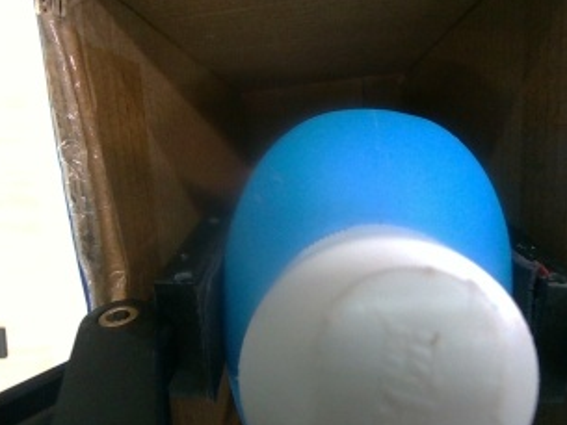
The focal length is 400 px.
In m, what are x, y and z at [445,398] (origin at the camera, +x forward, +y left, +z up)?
(0.054, -0.022, -0.026)

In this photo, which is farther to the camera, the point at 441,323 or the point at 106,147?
the point at 106,147

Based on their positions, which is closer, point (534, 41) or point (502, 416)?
point (502, 416)

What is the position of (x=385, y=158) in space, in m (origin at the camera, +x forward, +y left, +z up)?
(0.072, -0.019, 0.010)

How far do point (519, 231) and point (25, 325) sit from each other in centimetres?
30.9

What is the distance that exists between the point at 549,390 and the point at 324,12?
91mm

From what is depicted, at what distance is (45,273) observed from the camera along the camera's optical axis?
276mm

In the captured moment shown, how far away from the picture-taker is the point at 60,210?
0.268 meters

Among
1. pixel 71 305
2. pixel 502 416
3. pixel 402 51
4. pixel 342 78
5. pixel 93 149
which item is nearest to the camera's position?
pixel 502 416

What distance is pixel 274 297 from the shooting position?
0.060m

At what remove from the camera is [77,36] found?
72 millimetres

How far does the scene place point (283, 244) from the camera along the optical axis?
0.072m

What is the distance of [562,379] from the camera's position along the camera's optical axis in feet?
0.230

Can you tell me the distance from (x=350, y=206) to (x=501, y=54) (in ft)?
0.234

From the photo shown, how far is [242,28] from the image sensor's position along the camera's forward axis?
0.096 m

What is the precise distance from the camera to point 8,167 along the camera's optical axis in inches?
10.60

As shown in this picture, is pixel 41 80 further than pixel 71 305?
No

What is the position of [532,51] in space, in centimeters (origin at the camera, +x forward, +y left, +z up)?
(8.8, -5.7, 3.7)

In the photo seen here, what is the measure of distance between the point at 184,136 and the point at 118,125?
4.1cm

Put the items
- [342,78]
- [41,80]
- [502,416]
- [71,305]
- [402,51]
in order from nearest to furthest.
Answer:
[502,416] → [402,51] → [342,78] → [41,80] → [71,305]

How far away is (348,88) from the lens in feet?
0.746

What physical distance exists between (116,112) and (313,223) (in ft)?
0.154

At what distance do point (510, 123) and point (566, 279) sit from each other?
5.2 centimetres
